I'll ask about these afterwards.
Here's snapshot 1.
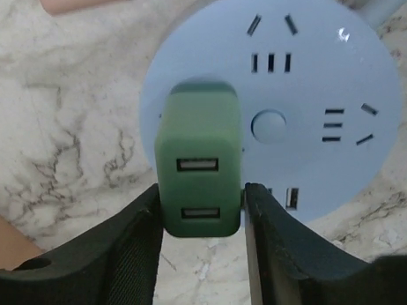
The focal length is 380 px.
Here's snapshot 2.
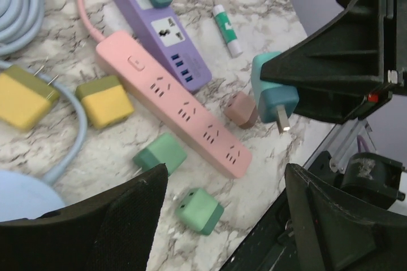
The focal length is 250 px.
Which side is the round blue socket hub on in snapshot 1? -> Right
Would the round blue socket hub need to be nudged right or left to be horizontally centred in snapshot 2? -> Right
